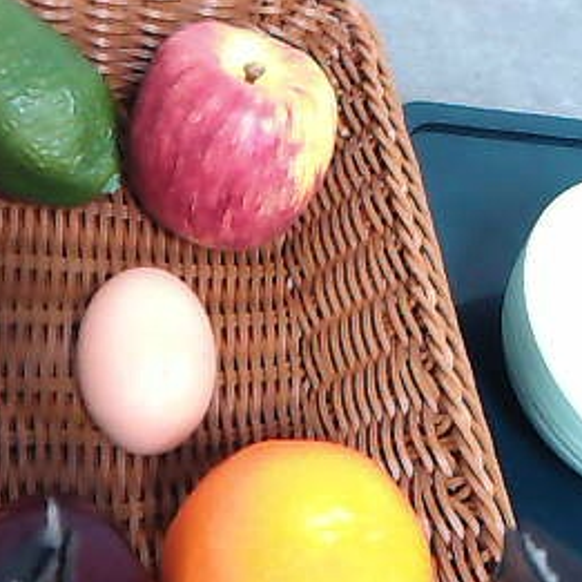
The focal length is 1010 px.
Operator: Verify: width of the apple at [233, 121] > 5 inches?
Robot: Nope.
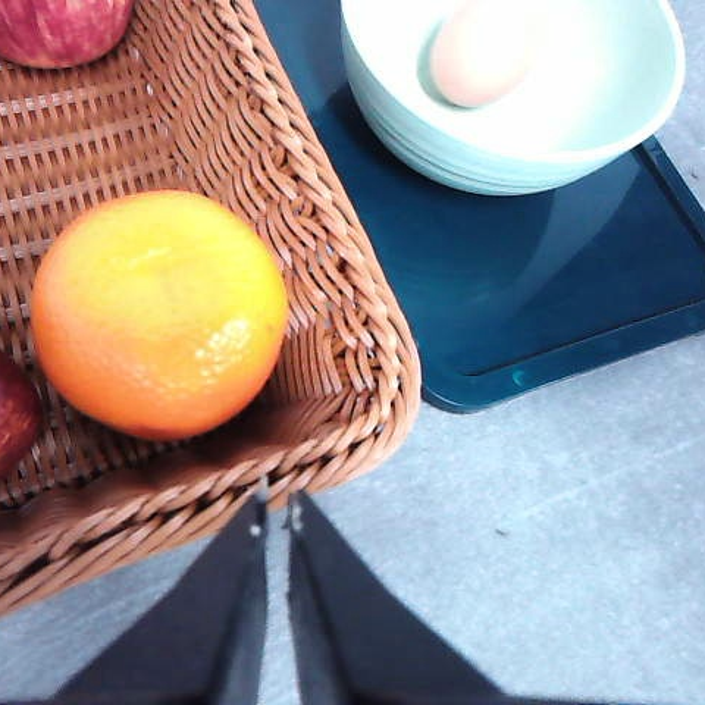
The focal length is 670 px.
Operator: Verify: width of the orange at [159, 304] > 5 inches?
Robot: Nope.
